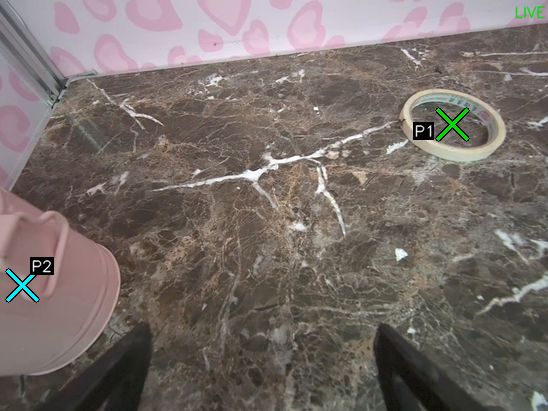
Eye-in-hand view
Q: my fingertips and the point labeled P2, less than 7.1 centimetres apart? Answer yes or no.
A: no
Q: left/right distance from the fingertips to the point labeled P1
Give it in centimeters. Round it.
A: right by 20 centimetres
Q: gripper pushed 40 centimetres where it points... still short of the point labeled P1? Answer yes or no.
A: no
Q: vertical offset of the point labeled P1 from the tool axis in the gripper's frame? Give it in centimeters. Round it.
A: up by 5 centimetres
